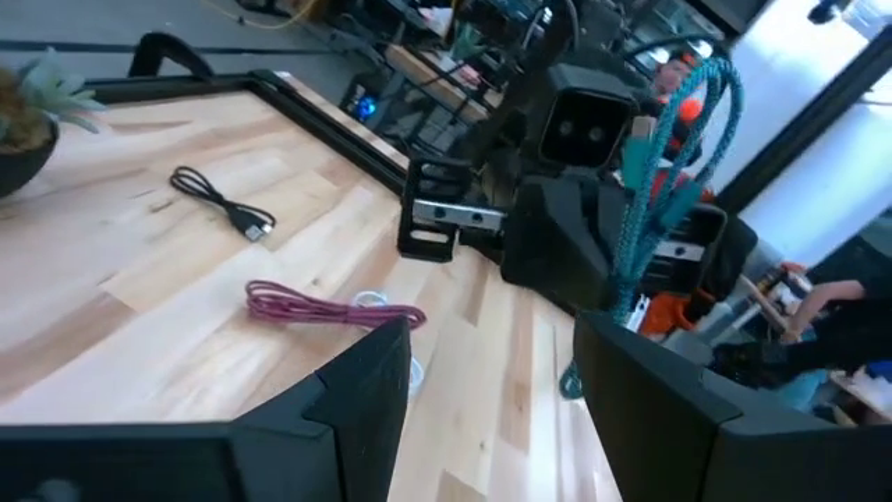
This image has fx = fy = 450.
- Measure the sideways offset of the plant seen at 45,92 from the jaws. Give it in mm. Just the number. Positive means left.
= +289
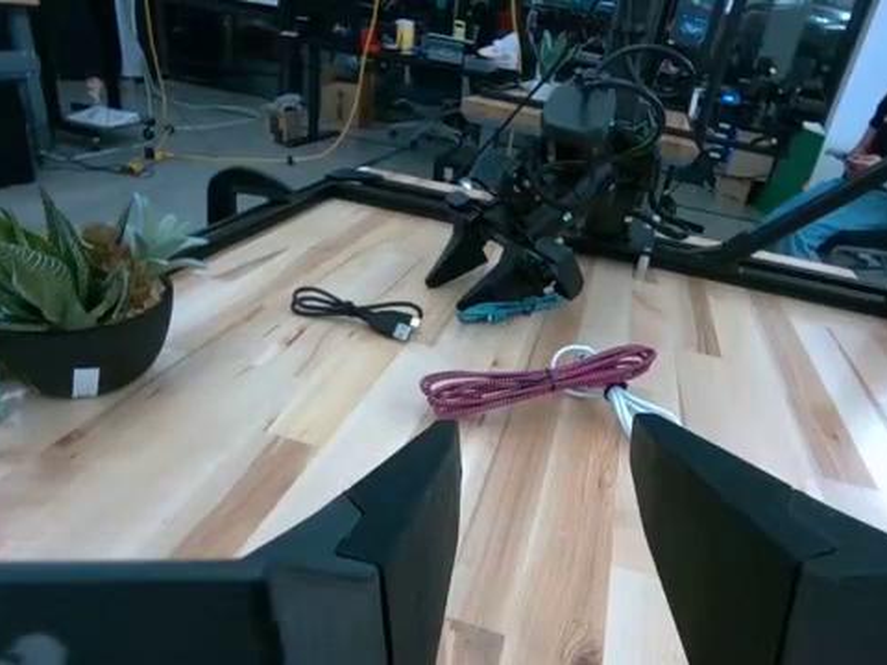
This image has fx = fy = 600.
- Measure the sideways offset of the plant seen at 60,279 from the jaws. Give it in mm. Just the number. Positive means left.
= +233
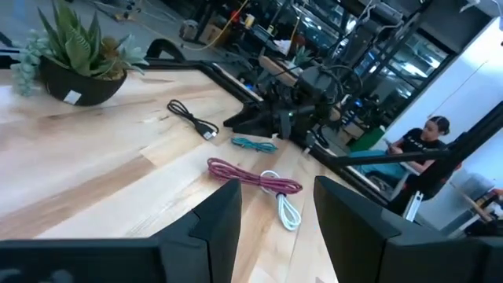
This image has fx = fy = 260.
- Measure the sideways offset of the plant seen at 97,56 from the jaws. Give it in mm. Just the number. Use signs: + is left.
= +206
